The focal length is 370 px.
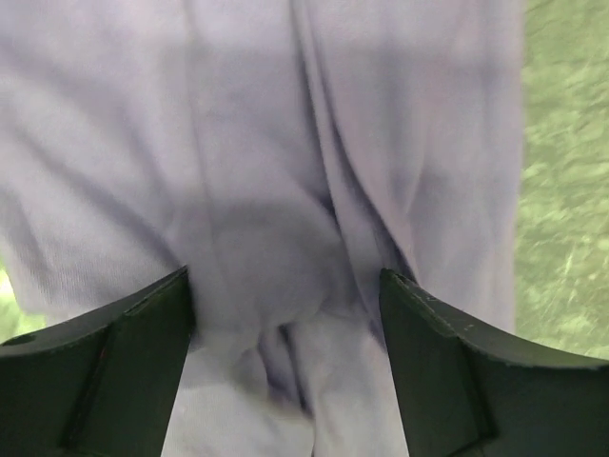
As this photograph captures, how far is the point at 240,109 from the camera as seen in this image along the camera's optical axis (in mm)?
138

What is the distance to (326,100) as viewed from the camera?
0.142 meters

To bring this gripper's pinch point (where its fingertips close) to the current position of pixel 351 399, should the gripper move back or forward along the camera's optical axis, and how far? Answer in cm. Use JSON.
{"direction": "forward", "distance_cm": 2.5}

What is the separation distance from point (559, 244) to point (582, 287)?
0.113 feet

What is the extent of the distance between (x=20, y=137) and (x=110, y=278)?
5.7 centimetres

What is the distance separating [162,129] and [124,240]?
0.145 feet

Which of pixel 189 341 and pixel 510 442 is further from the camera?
pixel 189 341

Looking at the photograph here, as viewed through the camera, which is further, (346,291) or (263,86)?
(346,291)

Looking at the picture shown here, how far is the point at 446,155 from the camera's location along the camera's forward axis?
0.516 feet

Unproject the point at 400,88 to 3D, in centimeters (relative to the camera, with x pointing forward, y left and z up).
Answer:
(14.6, -3.8, 5.6)

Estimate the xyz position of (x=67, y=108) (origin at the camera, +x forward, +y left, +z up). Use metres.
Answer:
(0.128, 0.082, 0.043)

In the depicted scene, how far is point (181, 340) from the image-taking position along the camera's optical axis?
0.129m

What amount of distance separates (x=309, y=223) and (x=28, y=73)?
0.110 metres

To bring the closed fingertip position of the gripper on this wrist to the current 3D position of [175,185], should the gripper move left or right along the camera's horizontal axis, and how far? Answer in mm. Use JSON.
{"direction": "left", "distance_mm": 41}

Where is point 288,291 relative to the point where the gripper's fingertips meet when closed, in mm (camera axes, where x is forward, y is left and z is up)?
(4, 0, -7)

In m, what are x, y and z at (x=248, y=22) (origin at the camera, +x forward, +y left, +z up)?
(0.131, 0.019, 0.074)

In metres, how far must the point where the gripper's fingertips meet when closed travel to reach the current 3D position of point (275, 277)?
0.006

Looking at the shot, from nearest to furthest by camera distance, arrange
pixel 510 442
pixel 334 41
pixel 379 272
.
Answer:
1. pixel 510 442
2. pixel 334 41
3. pixel 379 272

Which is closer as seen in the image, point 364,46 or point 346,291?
point 364,46

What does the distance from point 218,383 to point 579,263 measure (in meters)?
0.197

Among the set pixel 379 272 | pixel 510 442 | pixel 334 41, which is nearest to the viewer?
pixel 510 442

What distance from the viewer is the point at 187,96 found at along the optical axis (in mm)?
132

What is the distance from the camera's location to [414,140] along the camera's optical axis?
0.152m

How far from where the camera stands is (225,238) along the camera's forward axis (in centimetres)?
14.5

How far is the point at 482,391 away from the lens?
64mm

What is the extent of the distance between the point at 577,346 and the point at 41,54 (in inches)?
11.61

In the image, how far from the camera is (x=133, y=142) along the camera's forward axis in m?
0.133
